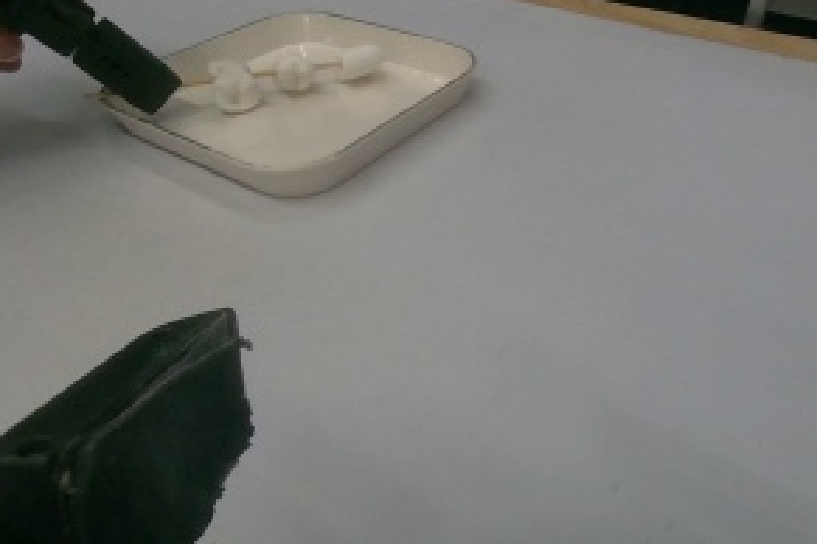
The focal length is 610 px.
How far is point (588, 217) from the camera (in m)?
0.251
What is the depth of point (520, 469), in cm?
16.8
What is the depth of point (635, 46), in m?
0.384
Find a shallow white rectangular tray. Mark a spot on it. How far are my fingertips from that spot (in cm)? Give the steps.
Where the fingertips would meet: pixel (524, 335), depth: about 11.2 cm
Shallow white rectangular tray: pixel (293, 147), depth: about 29.2 cm
Forward = object depth - fingertip depth = 29.2 - 11.2 = 18.0 cm
Right of the fingertips: about -9.6 cm
Down from the fingertips: about -8.0 cm
Straight-line distance = sqrt(forward^2 + right^2 + down^2) = sqrt(18.0^2 + (-9.6)^2 + (-8.0)^2) = 21.9 cm
